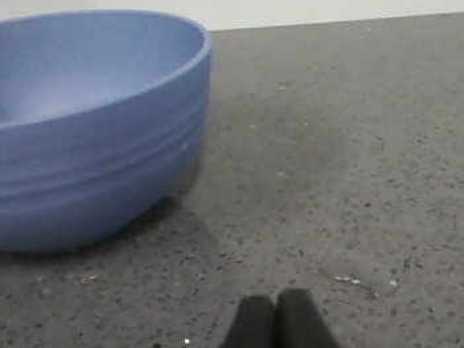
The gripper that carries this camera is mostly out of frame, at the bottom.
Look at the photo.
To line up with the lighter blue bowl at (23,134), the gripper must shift left.
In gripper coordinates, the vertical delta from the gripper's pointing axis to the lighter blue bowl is 0.8 centimetres up.
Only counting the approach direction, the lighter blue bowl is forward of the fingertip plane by 9.8 centimetres.
